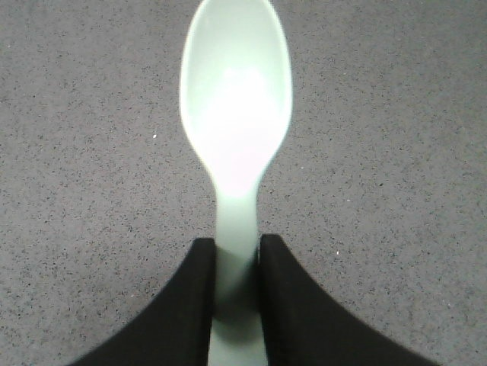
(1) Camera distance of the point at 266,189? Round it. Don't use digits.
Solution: Forty-eight centimetres.
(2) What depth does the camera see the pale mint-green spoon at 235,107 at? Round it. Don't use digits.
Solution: Ten centimetres.
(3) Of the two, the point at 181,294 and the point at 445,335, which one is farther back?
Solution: The point at 445,335.
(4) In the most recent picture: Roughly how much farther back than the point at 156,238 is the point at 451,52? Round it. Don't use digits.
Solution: Nineteen centimetres.
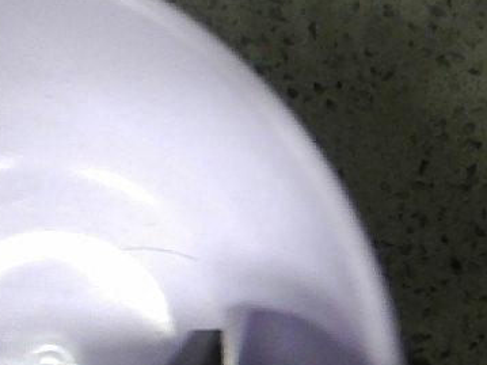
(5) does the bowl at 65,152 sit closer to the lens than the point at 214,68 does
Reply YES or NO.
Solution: NO.
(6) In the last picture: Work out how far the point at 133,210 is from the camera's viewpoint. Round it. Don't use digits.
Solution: Twelve centimetres.
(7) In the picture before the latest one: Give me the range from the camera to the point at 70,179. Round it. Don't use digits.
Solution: Forty-six centimetres.
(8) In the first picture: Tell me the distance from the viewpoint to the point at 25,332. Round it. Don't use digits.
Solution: Thirty-eight centimetres.
